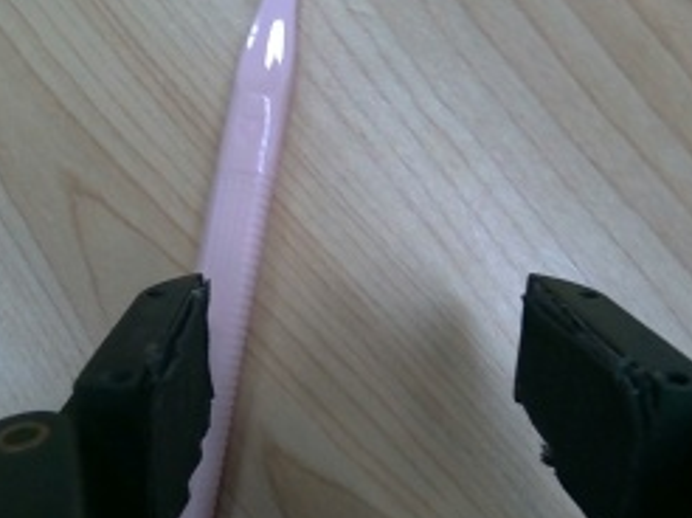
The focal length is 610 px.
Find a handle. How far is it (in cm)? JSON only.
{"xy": [243, 187], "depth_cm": 12.4}
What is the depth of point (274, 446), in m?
0.13
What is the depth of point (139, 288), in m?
0.13
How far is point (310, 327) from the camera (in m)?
0.13
